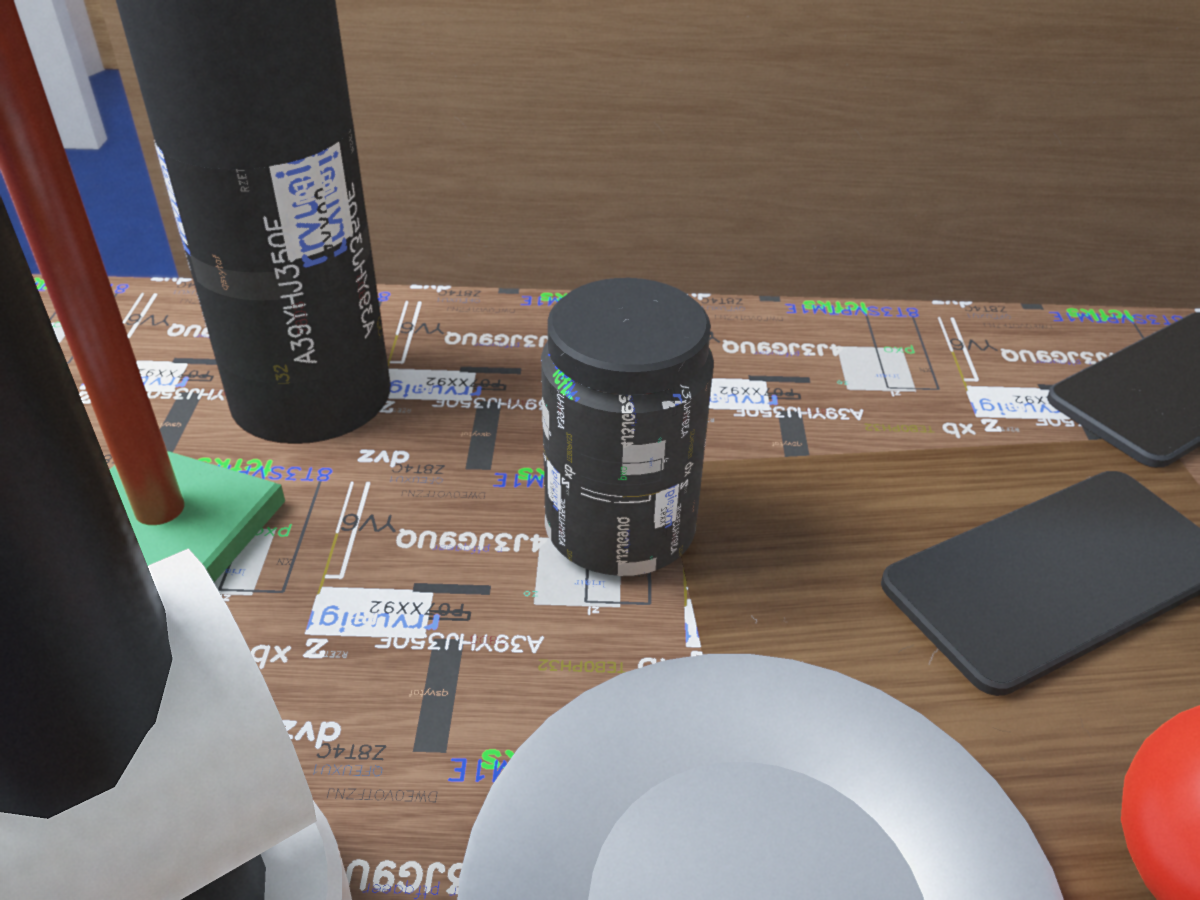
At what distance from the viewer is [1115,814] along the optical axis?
1.293ft

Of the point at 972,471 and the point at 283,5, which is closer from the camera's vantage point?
the point at 283,5

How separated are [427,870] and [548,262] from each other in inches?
25.70

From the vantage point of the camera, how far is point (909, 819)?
38.3cm

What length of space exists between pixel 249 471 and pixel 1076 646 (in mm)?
398

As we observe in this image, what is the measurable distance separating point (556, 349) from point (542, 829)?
0.592 ft

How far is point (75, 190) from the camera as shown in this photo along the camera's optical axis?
38.2 centimetres

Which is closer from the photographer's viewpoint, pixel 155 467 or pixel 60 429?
pixel 60 429

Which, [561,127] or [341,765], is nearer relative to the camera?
[341,765]

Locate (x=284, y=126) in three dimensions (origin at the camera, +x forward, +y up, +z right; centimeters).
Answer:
(44.1, 13.7, -13.3)

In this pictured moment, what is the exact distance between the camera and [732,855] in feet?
1.23

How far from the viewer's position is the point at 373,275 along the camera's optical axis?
532 millimetres

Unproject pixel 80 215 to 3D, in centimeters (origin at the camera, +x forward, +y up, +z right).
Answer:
(38.6, 8.7, -19.2)

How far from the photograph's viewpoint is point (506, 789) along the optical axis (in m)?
0.38

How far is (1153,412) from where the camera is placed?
1.855 feet

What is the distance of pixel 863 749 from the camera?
40.2cm

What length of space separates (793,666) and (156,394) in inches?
14.83

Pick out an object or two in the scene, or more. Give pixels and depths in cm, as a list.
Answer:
- phone [1049, 580]: 47.2 cm
